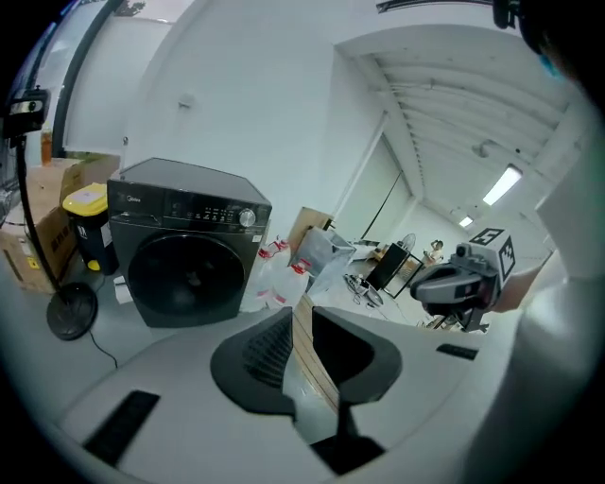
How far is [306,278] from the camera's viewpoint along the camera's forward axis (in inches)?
43.27

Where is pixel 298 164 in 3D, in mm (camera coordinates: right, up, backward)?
(-36, 727, -1279)

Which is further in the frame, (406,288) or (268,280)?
(406,288)

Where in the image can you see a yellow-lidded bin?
(91, 223)

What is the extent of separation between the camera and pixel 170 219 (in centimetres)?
34.9

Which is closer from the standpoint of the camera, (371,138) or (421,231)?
(371,138)

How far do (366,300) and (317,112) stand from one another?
9.035ft

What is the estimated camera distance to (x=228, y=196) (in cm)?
43.4

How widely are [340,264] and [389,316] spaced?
1549mm

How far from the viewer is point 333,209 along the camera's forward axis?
1943 millimetres

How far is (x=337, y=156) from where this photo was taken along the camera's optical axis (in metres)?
1.47

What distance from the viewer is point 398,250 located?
2.46 meters

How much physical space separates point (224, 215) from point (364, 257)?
4046mm

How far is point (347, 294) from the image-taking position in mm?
2222

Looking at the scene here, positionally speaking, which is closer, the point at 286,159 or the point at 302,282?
the point at 302,282

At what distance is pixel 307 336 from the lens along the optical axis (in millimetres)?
1107

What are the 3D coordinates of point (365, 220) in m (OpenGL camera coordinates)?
(1.415, 0.439, -3.015)

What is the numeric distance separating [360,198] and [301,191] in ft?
4.74
